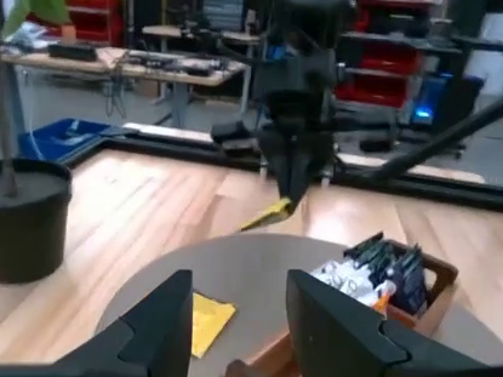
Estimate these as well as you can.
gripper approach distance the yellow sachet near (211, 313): 22.6cm
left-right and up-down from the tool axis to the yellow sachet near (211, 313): left: 0.5cm / down: 15.4cm
